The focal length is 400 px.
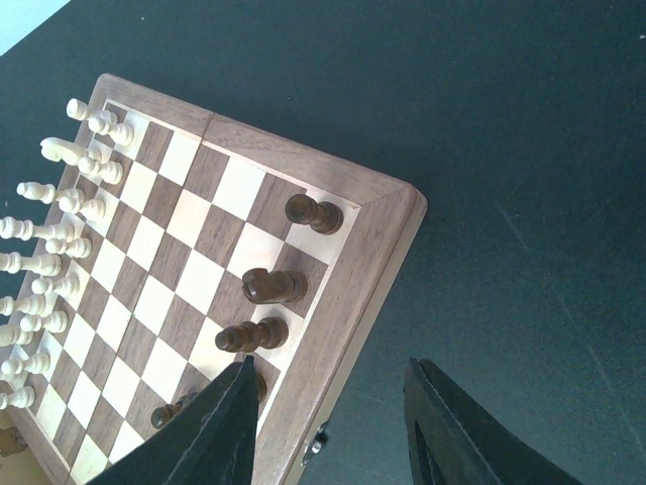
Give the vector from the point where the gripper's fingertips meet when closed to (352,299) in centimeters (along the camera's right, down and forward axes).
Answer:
(1.4, -0.6, 9.6)

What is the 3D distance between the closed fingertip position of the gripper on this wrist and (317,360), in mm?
104

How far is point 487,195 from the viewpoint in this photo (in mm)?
191

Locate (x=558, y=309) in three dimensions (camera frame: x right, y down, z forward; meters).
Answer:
(0.105, 0.029, 0.171)

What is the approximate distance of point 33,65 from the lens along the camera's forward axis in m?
0.43

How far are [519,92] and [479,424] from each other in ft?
0.59

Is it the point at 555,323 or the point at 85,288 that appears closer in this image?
the point at 555,323

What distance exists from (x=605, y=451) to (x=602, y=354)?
0.04m

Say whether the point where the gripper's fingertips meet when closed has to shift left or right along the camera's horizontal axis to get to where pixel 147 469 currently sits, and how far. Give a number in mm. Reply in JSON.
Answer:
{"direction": "left", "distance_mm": 25}

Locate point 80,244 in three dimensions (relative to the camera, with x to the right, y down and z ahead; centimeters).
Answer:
(-17.7, 0.0, 29.0)

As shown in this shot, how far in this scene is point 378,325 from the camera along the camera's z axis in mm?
209

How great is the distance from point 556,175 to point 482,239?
0.141 feet

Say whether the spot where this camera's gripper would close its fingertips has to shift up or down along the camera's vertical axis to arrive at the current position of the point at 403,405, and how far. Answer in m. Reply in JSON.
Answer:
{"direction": "down", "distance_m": 0.048}

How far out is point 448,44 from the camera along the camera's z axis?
209 millimetres

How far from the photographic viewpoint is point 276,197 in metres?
0.22

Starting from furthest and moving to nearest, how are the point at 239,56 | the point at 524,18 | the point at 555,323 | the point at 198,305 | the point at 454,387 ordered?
the point at 239,56, the point at 198,305, the point at 524,18, the point at 555,323, the point at 454,387

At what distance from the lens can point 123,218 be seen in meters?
0.28

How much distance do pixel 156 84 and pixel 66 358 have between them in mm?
225

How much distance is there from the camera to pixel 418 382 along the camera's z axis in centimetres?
8.0

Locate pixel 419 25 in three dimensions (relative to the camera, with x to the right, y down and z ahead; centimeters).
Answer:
(5.6, -12.2, 21.9)

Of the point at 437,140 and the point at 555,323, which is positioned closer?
the point at 555,323

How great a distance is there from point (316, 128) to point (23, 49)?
0.42m

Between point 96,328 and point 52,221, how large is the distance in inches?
4.32

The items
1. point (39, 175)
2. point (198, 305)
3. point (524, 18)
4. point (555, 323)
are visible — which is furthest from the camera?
point (39, 175)

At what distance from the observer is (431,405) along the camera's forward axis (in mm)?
71

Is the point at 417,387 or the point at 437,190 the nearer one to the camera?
the point at 417,387

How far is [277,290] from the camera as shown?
0.599 ft
